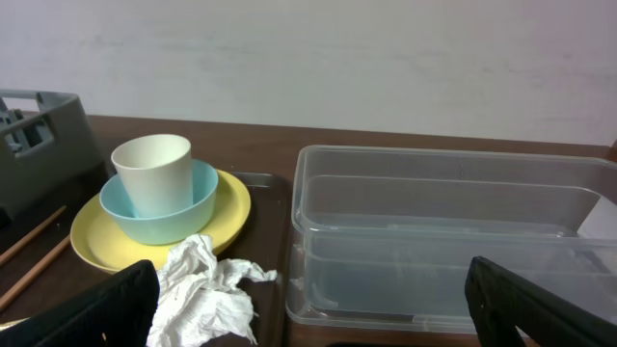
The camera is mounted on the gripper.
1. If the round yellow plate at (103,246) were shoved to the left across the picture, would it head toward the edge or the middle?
The edge.
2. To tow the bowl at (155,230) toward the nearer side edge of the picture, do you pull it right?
No.
